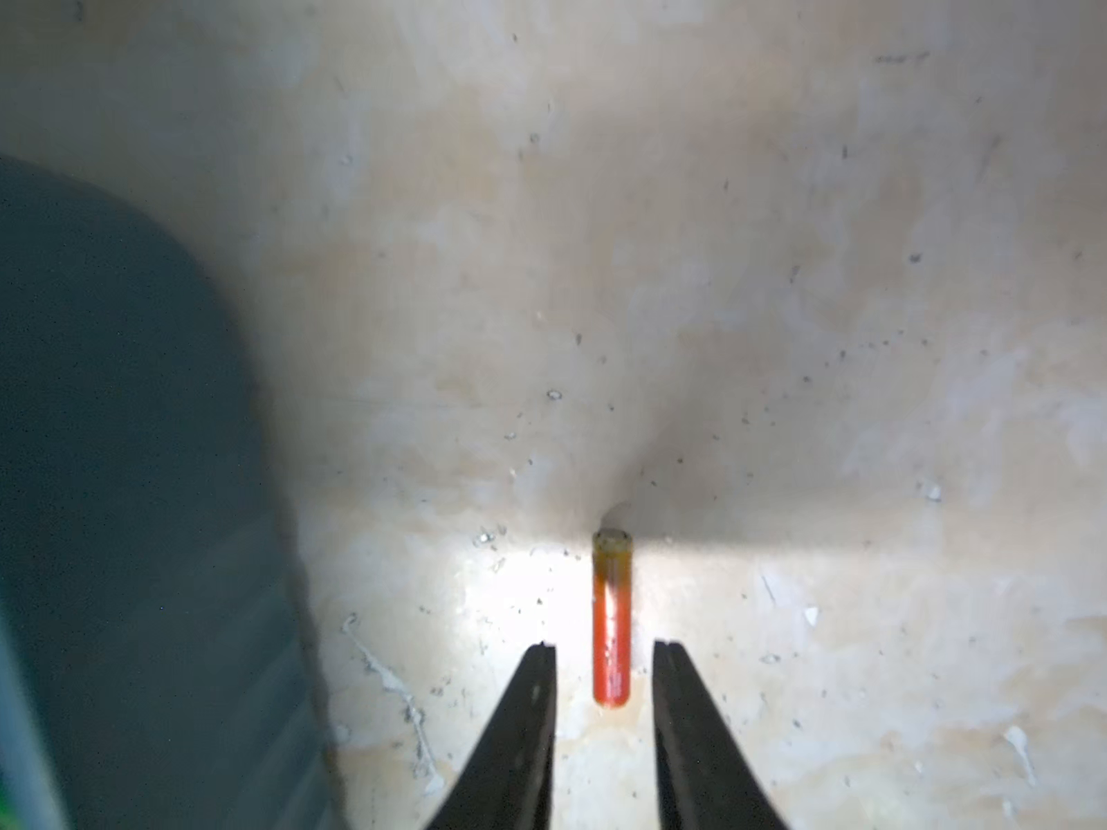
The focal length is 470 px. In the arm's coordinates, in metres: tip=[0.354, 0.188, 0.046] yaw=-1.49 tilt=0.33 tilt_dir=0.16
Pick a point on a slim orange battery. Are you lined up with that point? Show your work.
Slim orange battery: pixel (614, 546)
Spot straight below the gripper: (587, 609)
Gap right in the image ≈ 0.006 m
Gap up in the image ≈ 0.017 m
Image right, in the arm's axes = (cos(yaw), sin(yaw)) = (cos(-1.49), sin(-1.49)) = (0.081, -0.997)
Image up, in the arm's axes = (-sin(yaw), cos(yaw)) = (0.997, 0.081)
Move = gap right × image right + gap up × image up = 0.006 × (0.081, -0.997) + 0.017 × (0.997, 0.081) = (0.017, -0.005) m
Target = tip + move = (0.354, 0.188) + (0.017, -0.005) = (0.371, 0.183) m
Distance to move = √(0.017² + (-0.005)²) = 0.018 m
Lined up (within 0.02 m)? 0.018 < 0.02, so yes
